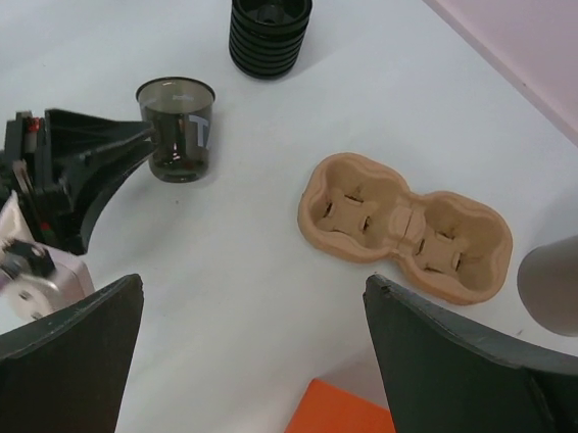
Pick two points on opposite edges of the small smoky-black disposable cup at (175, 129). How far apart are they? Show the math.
Real span: about 11.0 cm
Opposite edges: (175, 77), (175, 182)
Span in the image = 182 - 77 = 105 px
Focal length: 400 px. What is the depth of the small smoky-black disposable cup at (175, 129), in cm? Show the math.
Distance = focal length * real span / span in the image = 400 * 11.0 / 105 = 41.9 cm
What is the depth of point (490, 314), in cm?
44.1
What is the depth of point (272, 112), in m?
0.500
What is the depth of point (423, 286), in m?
0.393
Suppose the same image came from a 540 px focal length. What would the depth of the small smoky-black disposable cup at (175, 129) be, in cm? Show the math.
Distance = focal length * real span / span in the image = 540 * 11.0 / 105 = 56.6 cm
